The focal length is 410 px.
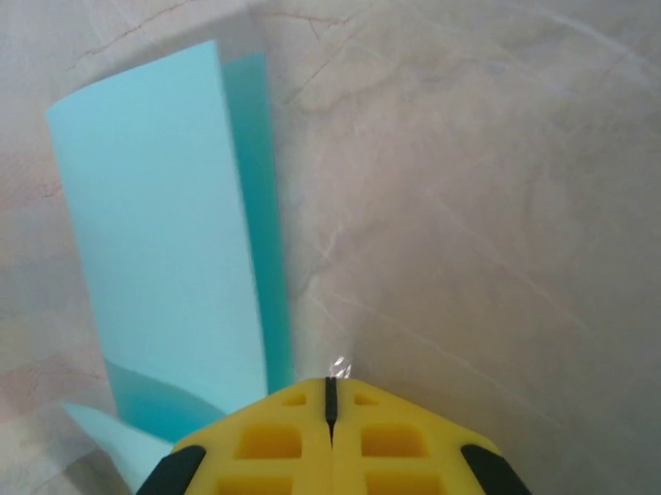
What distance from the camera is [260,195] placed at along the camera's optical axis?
10.1 cm

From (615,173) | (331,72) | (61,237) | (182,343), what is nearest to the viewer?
(615,173)

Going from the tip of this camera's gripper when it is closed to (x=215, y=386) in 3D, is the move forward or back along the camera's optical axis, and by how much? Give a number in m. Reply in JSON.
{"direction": "forward", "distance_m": 0.034}

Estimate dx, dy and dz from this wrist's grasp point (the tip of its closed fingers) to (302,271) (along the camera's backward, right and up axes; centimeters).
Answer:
(-0.6, -0.7, 3.0)

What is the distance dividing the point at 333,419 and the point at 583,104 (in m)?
0.065

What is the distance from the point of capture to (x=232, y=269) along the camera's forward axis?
11.2 cm

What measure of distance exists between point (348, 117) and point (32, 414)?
258mm

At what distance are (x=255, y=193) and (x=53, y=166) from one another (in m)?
0.112

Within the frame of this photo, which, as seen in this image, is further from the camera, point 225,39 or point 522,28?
point 225,39

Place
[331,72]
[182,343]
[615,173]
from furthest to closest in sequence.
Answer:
1. [182,343]
2. [331,72]
3. [615,173]

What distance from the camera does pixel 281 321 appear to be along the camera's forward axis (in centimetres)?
10.5

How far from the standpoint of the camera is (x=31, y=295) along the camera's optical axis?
0.199 m

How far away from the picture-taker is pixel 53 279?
18.2 centimetres

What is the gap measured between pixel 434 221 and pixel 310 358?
0.156ft

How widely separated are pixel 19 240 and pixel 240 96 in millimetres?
165

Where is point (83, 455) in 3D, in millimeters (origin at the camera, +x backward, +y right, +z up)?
(-198, -120, -102)

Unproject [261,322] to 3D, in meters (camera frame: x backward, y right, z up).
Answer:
(-0.109, -0.017, -0.020)

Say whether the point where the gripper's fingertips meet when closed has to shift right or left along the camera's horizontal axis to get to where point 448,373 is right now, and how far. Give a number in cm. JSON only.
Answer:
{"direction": "right", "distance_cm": 2.3}

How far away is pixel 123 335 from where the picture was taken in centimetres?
15.4

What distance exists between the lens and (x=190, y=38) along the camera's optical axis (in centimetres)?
10.6

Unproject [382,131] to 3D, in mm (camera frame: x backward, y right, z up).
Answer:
(-80, 11, 23)

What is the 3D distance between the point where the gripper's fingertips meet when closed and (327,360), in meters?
0.010

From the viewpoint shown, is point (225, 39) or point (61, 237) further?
point (61, 237)

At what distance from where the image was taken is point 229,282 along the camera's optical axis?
113mm

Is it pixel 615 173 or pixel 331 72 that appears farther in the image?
pixel 331 72

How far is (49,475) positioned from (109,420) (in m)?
0.112

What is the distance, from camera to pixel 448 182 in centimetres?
7.5
